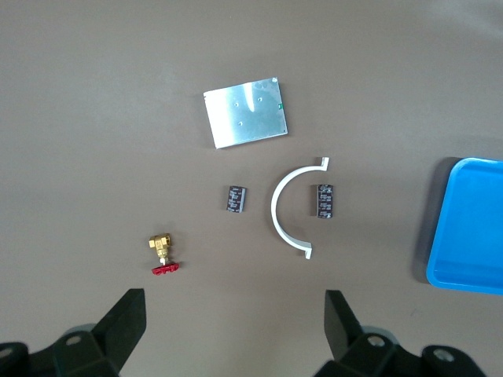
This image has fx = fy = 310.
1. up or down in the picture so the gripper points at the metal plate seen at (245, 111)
Shift up.
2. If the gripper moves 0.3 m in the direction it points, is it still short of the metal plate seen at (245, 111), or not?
yes
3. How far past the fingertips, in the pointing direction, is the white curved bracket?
Approx. 0.423 m.
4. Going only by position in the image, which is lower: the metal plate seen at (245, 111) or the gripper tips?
The gripper tips are lower in the image.
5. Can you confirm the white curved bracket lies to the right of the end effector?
yes
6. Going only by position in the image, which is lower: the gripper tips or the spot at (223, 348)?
The spot at (223, 348) is lower in the image.
